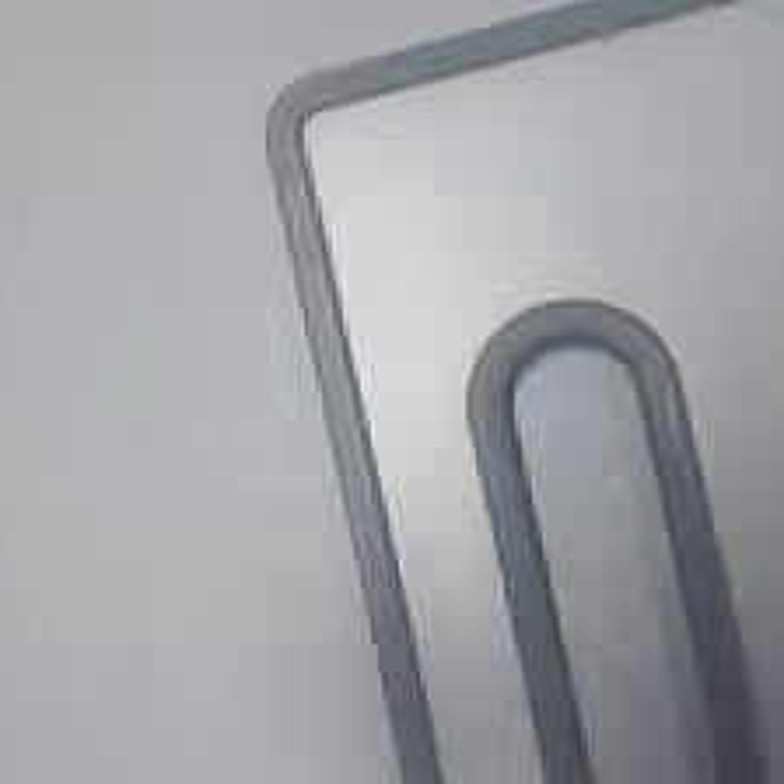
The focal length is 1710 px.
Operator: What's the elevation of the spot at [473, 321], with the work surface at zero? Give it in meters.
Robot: 0.000
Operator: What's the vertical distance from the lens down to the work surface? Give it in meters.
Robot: 0.349
